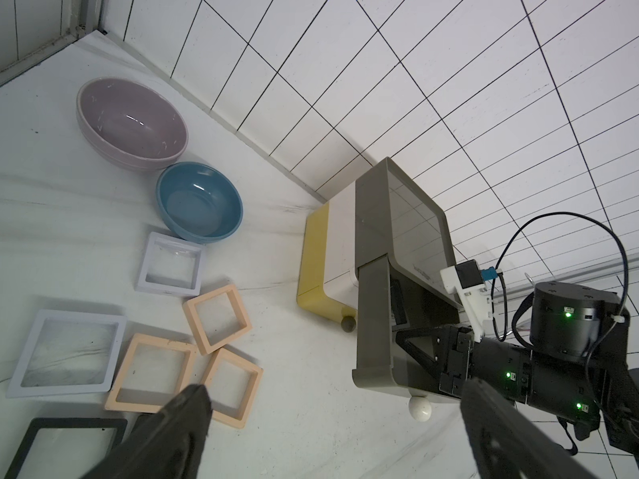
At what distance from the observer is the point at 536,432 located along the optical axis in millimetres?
68

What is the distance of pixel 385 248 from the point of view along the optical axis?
0.362 meters

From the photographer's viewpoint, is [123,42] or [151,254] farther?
[123,42]

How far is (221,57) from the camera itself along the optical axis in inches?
18.50

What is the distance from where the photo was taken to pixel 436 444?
2.014 ft

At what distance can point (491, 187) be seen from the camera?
23.26 inches

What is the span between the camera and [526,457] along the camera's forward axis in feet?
0.207

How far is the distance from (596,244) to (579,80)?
471 millimetres

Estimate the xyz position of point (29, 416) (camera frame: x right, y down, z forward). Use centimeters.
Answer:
(-25.6, 14.6, 24.4)

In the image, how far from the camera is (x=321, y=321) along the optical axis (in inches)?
20.33

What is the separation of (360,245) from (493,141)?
13.80 inches

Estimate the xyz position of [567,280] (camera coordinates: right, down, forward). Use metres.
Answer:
(0.736, 0.115, 0.777)

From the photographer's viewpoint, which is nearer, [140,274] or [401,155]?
[140,274]

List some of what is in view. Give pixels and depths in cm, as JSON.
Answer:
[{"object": "boxes", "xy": [373, 327], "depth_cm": 32.0}]

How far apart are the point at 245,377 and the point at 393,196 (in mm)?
340

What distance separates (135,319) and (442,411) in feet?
2.359

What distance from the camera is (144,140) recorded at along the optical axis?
15.64 inches

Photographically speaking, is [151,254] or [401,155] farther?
[401,155]
